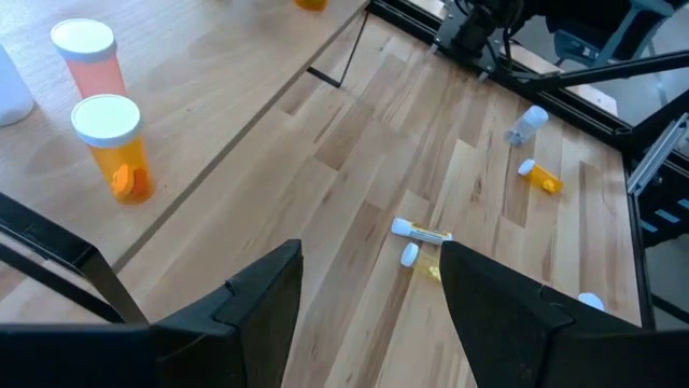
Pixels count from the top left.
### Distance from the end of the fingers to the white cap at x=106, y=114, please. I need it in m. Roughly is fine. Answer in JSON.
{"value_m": 0.14}

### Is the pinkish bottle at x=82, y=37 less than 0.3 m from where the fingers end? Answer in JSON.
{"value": true}

